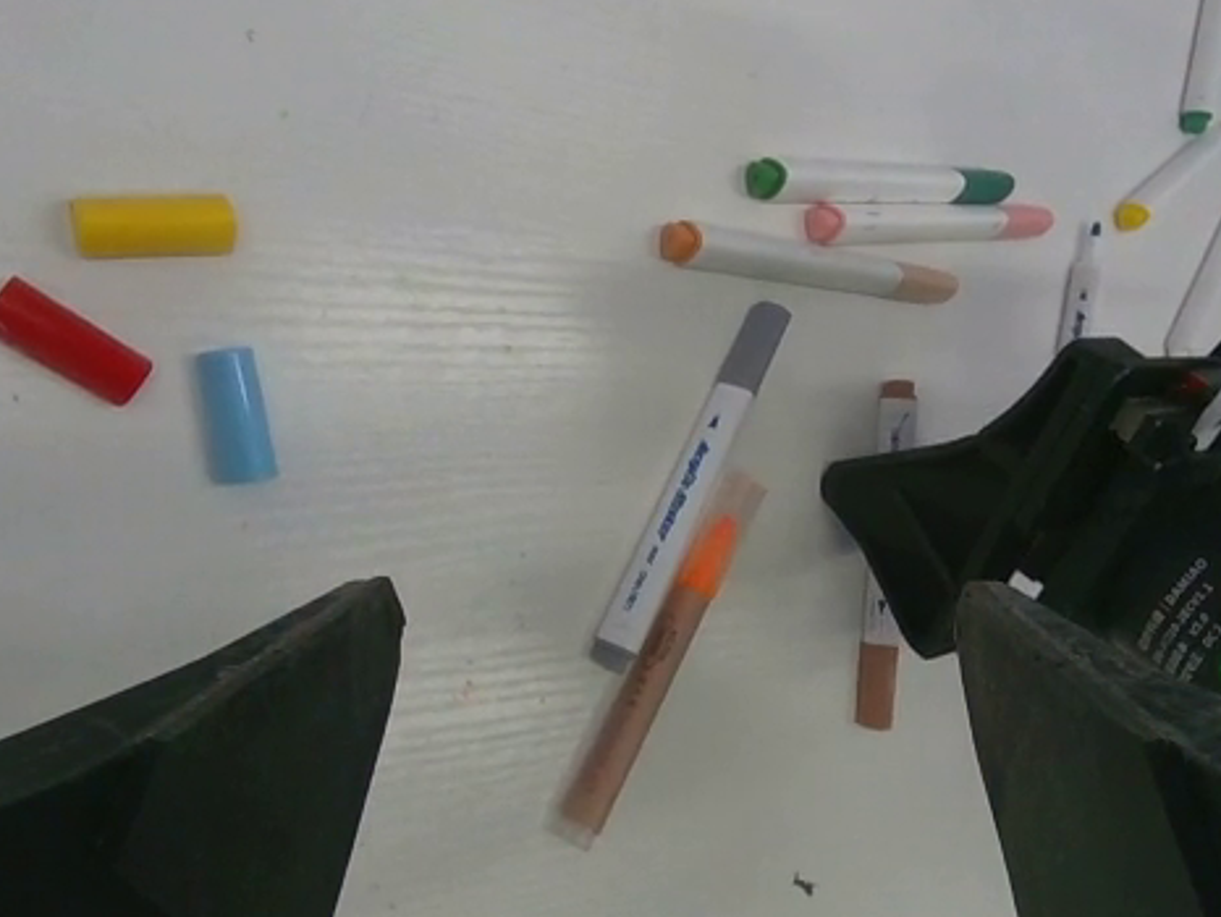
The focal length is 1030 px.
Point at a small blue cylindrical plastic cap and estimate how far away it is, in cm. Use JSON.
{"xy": [229, 386], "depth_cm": 22.9}
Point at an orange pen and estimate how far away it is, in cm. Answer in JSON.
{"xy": [737, 499], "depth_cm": 31.9}
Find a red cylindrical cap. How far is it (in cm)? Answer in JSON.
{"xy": [19, 315], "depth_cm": 20.1}
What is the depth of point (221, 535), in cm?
23.3
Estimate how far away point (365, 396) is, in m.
0.251
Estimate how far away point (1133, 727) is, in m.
0.088
